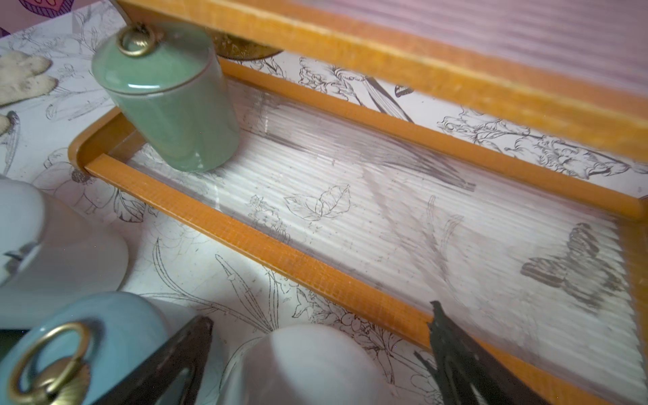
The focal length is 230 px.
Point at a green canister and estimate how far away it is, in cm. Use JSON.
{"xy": [156, 68], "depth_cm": 15.1}
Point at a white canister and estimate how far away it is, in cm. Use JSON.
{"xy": [64, 256], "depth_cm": 13.8}
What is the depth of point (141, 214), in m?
0.21
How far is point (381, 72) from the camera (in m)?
0.07
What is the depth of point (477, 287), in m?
0.19
